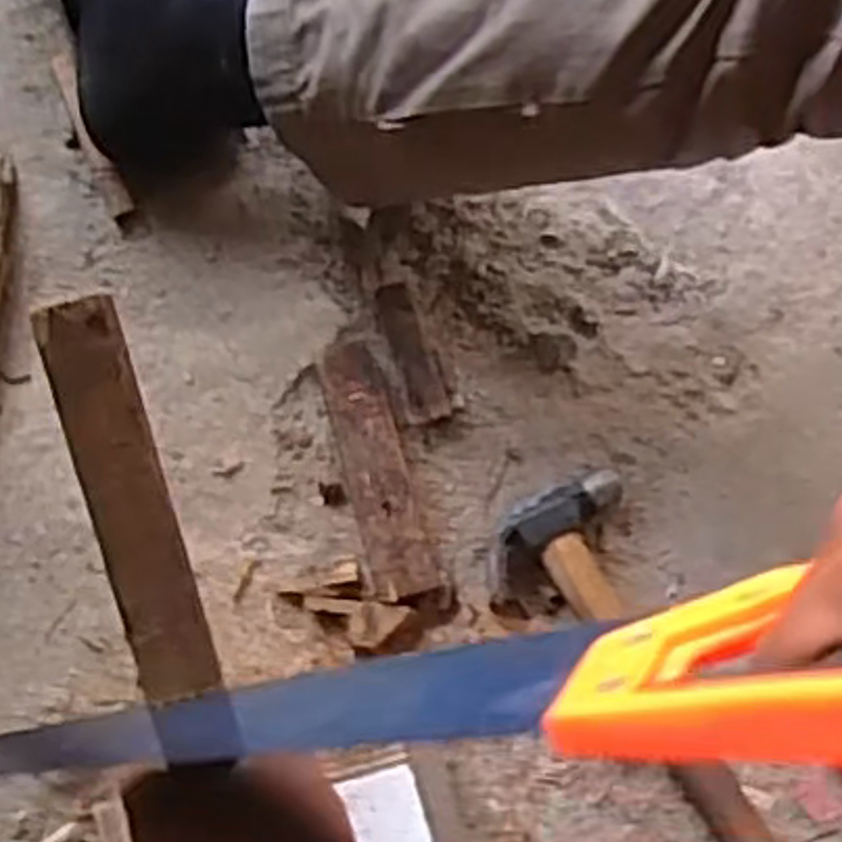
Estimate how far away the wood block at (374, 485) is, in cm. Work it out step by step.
Edge pixels: (335, 340), (415, 600)
Physical size ~ 14.9 cm
Size in pixels = sqrt((415 - 335)**2 + (600 - 340)**2) = 272 px
Focal length ~ 1240 px
Distance from the camera = focal length * physical size / size in pixels = 1240 * 14.9 / 272 = 67.9 cm
